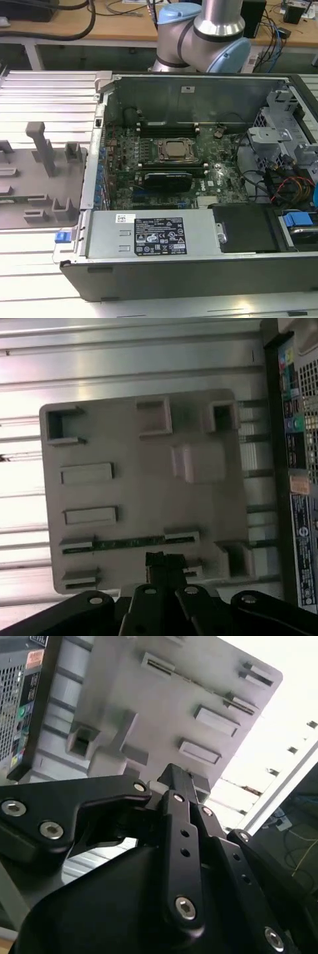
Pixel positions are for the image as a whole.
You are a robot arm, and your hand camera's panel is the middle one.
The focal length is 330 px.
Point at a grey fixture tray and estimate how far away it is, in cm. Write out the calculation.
Pixel: (128, 454)
Edges: (45, 499), (244, 481)
Apparent size = √((244 - 45)² + (499 - 481)²) = 200 px
True size ≈ 21.7 cm
Distance = focal length · true size / apparent size = 330 · 21.7 / 200 = 35.8 cm
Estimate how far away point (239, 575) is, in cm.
32.4
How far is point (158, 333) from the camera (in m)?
0.372
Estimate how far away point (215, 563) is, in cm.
35.6
